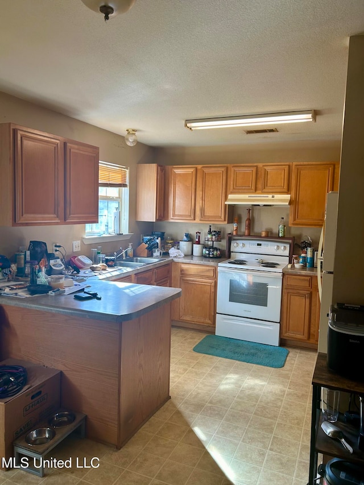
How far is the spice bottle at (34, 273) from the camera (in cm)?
272.9
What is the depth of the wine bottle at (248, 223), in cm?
475.8
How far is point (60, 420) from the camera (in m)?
2.31
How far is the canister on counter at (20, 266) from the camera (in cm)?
302.5
